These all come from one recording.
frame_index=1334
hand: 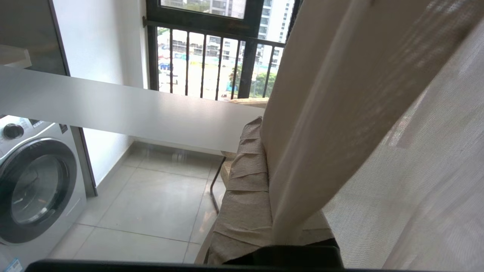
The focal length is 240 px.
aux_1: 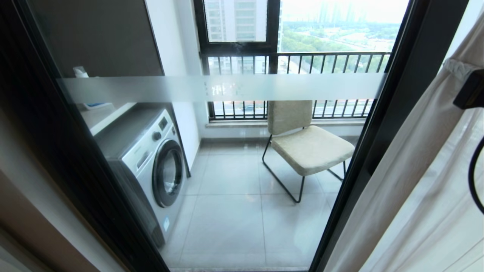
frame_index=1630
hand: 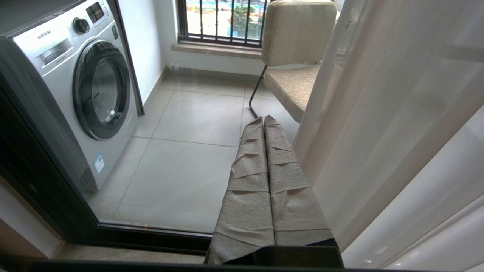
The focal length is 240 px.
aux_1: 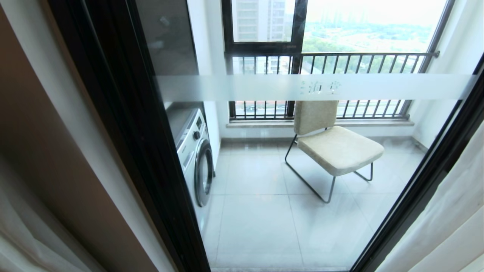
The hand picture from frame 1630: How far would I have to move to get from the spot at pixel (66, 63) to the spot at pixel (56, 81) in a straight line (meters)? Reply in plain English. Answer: From the spot at pixel (66, 63) to the spot at pixel (56, 81) it is 0.09 m.
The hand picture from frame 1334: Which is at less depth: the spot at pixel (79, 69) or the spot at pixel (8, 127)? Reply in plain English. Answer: In the depth comparison of the spot at pixel (79, 69) and the spot at pixel (8, 127), the closer one is the spot at pixel (8, 127).
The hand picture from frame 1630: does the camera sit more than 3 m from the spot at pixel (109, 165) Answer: Nope.
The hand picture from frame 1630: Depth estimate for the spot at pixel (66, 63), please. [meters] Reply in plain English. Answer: The distance from the camera to the spot at pixel (66, 63) is 0.92 m.
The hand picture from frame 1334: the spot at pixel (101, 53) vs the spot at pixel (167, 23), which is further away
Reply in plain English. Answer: Depth comparison of the spot at pixel (101, 53) and the spot at pixel (167, 23): the farther is the spot at pixel (167, 23).
